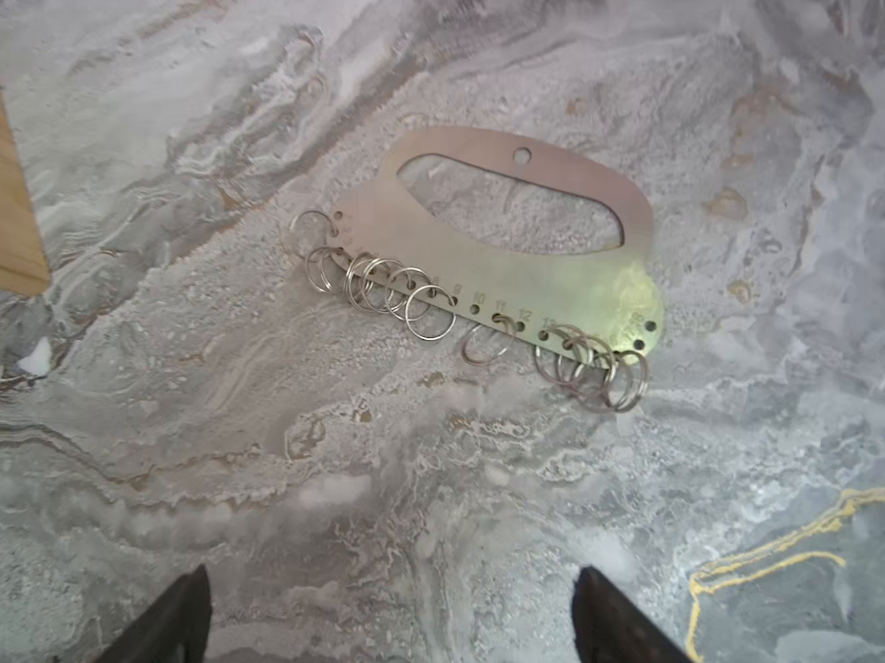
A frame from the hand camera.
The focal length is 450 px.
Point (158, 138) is 0.000 meters above the table.
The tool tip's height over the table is 0.096 meters.
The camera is 0.196 meters above the table.
